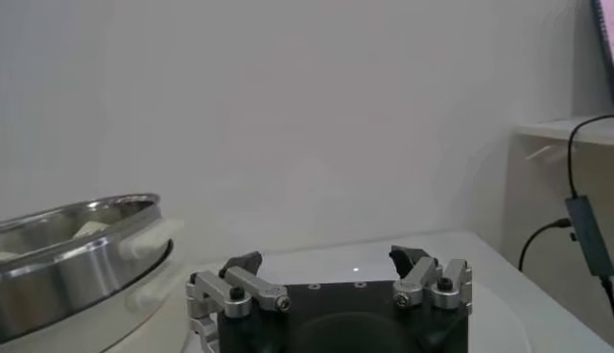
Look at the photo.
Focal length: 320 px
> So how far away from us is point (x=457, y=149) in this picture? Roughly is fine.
Looks like 70 centimeters.
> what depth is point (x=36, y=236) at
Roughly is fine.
Its depth is about 51 centimeters.
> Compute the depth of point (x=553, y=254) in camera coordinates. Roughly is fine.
It's about 73 centimeters away.
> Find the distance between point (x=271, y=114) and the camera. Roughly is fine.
That's 68 centimeters.
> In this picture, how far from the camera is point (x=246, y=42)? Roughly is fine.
Somewhere near 65 centimeters.
